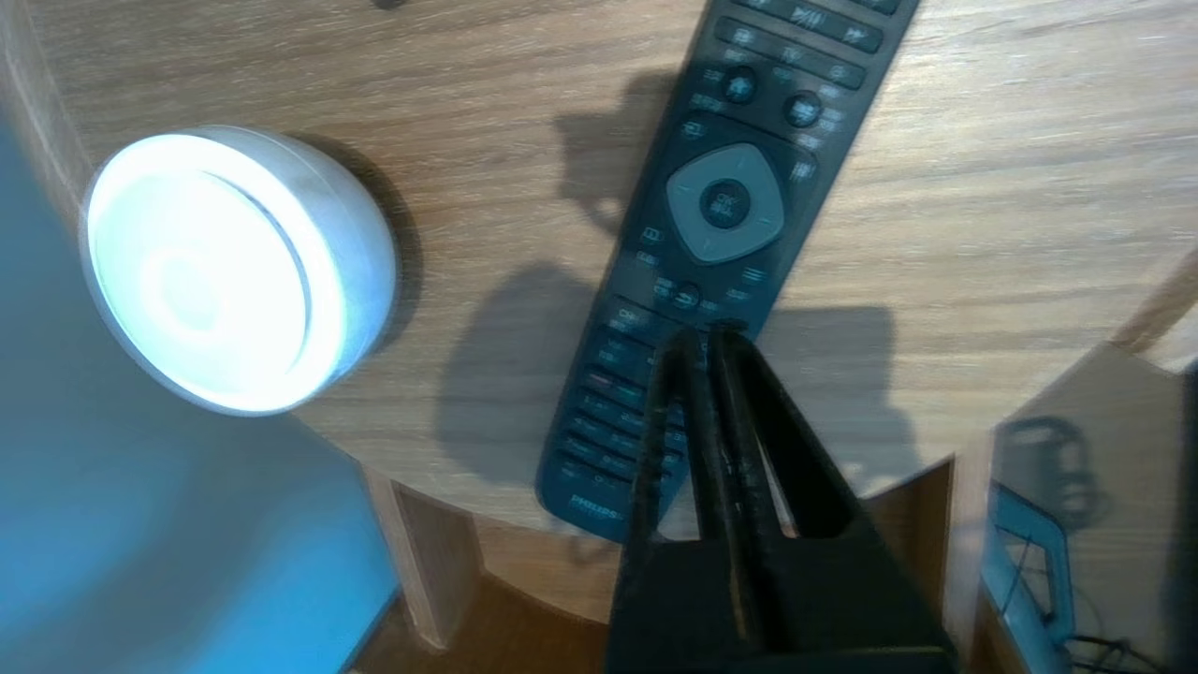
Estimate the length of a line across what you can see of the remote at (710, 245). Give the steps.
True span: about 5.0 cm
Edge pixels: (629, 207), (783, 280)
Span in pixels = sqrt((783 - 629)^2 + (280 - 207)^2) = 170 px
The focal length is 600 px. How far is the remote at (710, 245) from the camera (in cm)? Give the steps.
Depth = focal length * true span / span in pixels = 600 * 5.0 / 170 = 17.6 cm
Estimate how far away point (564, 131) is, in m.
0.19
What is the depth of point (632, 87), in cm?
18.3
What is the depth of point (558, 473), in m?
0.21
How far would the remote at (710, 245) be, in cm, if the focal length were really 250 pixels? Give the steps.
Depth = focal length * true span / span in pixels = 250 * 5.0 / 170 = 7.4 cm
